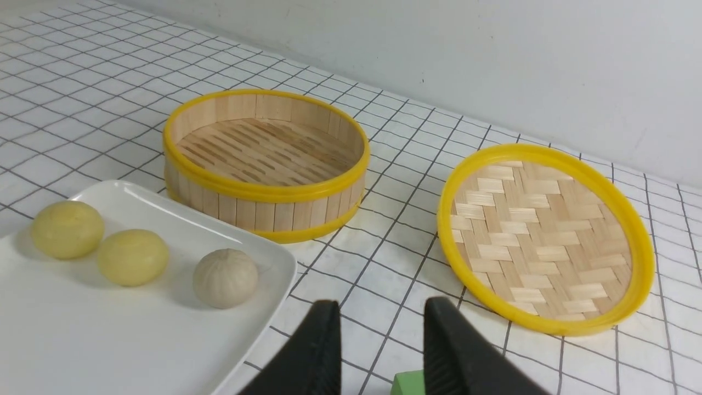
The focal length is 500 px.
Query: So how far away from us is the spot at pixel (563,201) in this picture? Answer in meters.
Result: Approximately 0.543 m.
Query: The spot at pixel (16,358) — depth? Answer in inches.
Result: Approximately 13.8 in.
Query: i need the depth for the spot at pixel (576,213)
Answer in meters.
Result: Approximately 0.534 m.
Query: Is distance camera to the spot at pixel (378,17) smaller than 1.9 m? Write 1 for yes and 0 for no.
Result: 1
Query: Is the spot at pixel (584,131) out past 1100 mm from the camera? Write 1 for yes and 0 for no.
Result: 0
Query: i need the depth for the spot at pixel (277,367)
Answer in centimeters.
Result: Approximately 8.5 cm.
